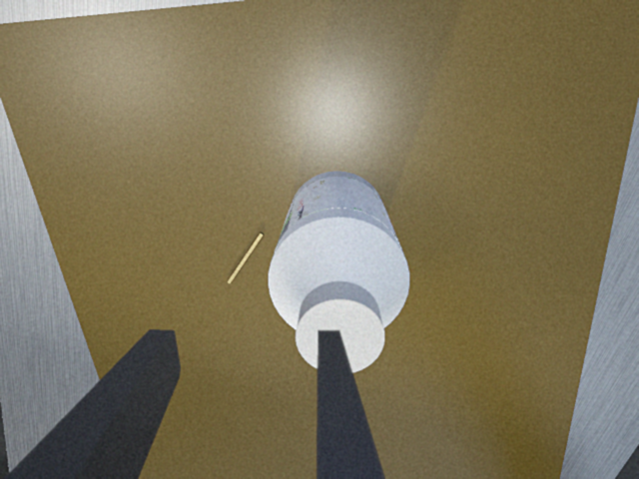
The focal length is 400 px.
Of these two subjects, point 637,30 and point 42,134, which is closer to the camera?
point 637,30

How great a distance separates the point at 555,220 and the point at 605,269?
5.3 cm

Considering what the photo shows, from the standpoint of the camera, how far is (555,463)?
32.4 cm

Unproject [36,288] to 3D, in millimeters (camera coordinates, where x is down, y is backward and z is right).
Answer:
(35, -279, -199)

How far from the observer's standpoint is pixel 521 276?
26.3cm

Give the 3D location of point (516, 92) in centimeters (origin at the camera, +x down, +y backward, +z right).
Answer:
(-8.2, -22.1, 11.0)

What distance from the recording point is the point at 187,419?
0.319 m

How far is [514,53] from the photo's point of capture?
8.44 inches

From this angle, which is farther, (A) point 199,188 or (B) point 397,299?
(A) point 199,188

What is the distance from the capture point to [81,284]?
0.276m

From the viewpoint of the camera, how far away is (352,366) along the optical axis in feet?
0.454

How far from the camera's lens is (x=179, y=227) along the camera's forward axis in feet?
0.846

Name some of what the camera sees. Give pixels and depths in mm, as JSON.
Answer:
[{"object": "bottle", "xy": [338, 266], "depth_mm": 146}]

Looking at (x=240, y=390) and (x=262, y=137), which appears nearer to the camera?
(x=262, y=137)

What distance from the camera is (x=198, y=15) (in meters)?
0.212

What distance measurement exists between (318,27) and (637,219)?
22.5cm

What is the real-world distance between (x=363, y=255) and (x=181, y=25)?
165 millimetres

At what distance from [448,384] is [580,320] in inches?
3.99
